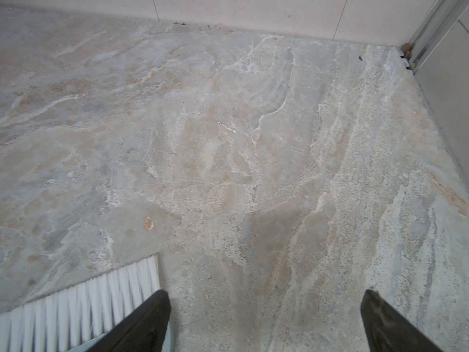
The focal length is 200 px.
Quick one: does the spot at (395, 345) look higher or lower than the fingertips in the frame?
lower
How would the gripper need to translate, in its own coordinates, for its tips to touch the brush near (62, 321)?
14.2 centimeters to the left; 5.7 centimeters down; 2.8 centimeters forward
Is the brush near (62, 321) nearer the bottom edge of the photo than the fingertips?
yes
